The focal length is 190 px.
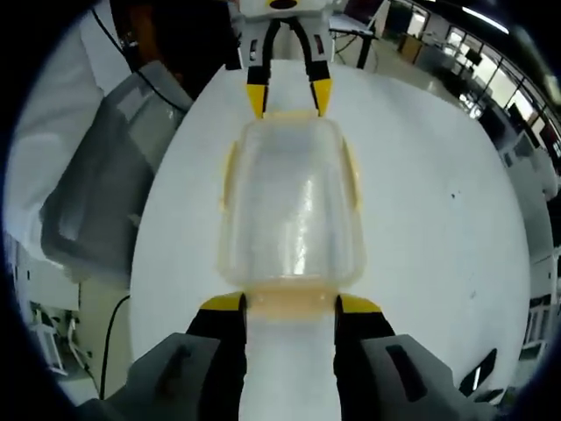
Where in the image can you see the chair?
(106,194)

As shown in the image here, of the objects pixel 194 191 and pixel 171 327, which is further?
pixel 194 191

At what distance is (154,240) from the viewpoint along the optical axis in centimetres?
22.7

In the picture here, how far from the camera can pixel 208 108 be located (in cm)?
34.2

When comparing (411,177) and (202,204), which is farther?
(411,177)

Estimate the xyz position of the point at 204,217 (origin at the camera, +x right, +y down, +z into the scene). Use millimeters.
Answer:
(-117, 6, 243)

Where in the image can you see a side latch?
(352, 175)

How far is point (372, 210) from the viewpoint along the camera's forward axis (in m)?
0.251

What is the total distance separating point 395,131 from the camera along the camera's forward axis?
0.327 metres

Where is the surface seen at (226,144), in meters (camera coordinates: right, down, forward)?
(-0.107, -0.121, 0.295)

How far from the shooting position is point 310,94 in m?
0.362

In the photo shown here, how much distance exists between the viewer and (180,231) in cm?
23.4

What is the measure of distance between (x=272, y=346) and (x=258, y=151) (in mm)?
243

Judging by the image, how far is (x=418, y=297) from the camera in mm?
201

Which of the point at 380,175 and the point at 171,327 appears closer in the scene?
the point at 171,327

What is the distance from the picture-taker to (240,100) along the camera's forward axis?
0.350 metres

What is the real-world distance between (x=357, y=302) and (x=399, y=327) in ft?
0.595

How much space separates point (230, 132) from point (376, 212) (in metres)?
0.284

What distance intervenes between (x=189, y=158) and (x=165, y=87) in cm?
23.5
